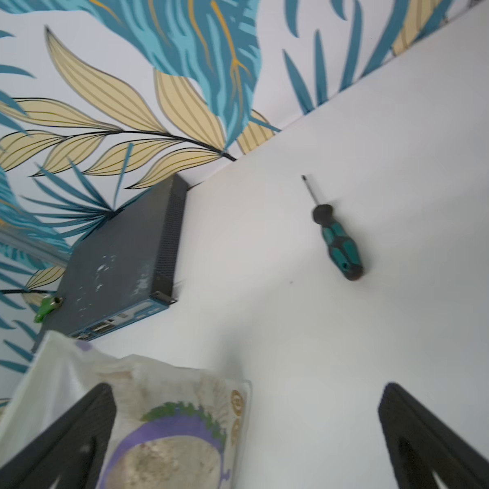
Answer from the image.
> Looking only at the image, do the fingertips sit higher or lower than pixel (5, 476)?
The fingertips are higher in the image.
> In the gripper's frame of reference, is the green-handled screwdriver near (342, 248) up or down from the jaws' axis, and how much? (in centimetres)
It's 4.6 centimetres down in the gripper's frame.
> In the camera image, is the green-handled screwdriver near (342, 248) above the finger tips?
Yes.
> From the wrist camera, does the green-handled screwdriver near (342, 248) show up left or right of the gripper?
Right, as far as I can tell.
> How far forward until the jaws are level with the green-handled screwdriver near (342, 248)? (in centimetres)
Still 18.9 centimetres.
